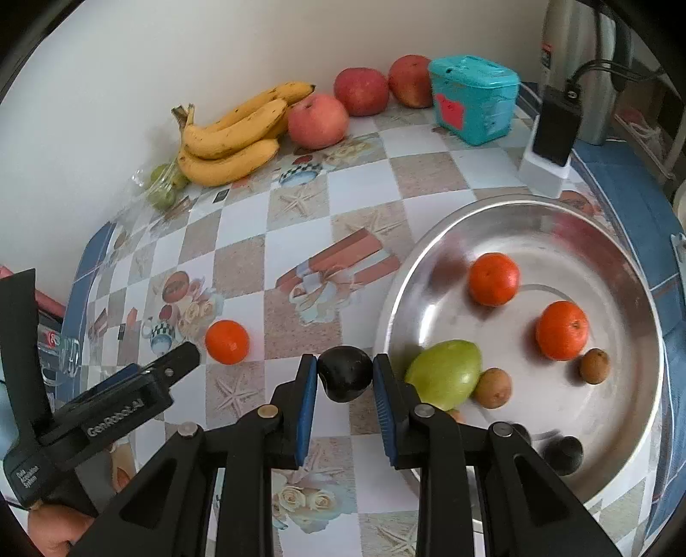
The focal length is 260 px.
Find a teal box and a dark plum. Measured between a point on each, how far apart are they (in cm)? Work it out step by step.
Teal box: at (472, 99), depth ≈ 17.3 cm
Dark plum: at (345, 375), depth ≈ 11.4 cm
Offset in the image plane ≈ 25.0 cm
Depth offset = 17.3 - 11.4 = 5.9 cm
Distance = √(offset in the image plane² + depth offset²) = √(25.0² + 5.9²) = 25.7 cm
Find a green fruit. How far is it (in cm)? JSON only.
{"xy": [446, 373], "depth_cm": 13.1}
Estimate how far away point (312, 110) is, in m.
0.235
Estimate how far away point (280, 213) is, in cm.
25.2
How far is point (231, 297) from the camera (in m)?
0.233
